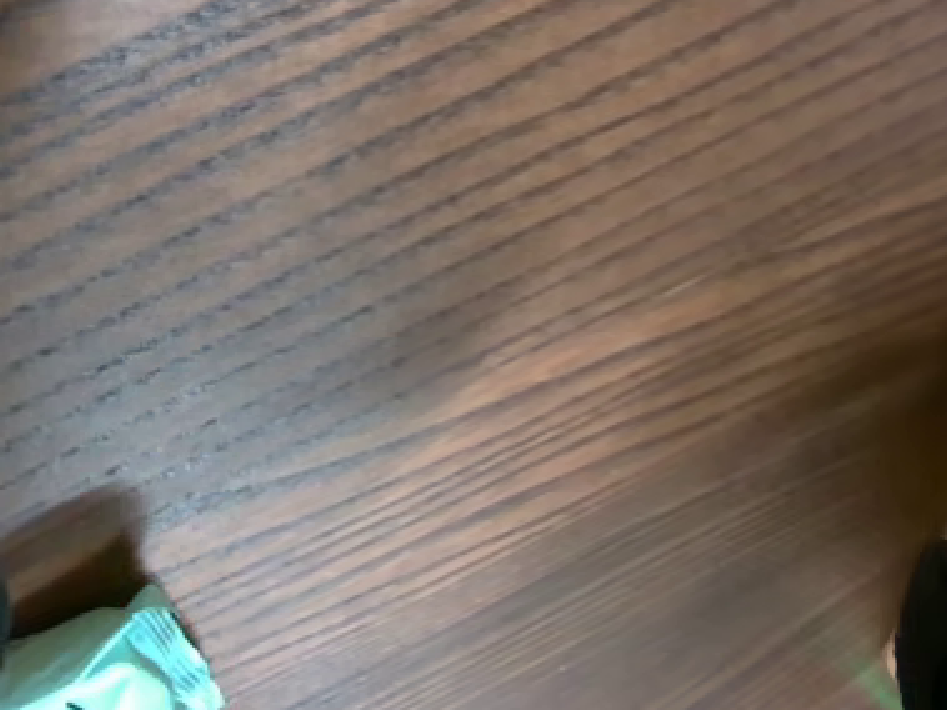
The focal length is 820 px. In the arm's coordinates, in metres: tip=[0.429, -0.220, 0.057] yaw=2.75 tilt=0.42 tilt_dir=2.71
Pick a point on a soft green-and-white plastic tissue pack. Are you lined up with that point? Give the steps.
Soft green-and-white plastic tissue pack: at (103, 688)
Going straight down, the gripper lands at: (255, 346)
Offset right in the picture ≈ -0.035 m
Offset up in the picture ≈ -0.048 m
Picture right, in the arm's axes = (cos(yaw), sin(yaw)) = (cos(2.75), sin(2.75)) = (-0.924, 0.382)
Picture up, in the arm's axes = (-sin(yaw), cos(yaw)) = (-0.382, -0.924)
Move = offset right × picture right + offset up × picture up = -0.035 × (-0.924, 0.382) + (-0.048) × (-0.382, -0.924) = (0.051, 0.031) m
Target = tip + move = (0.429, -0.220) + (0.051, 0.031) = (0.480, -0.189) m
Distance to move = √(0.051² + 0.031²) = 0.060 m
Lined up (within 0.02 m)? 0.060 ≥ 0.02, so no
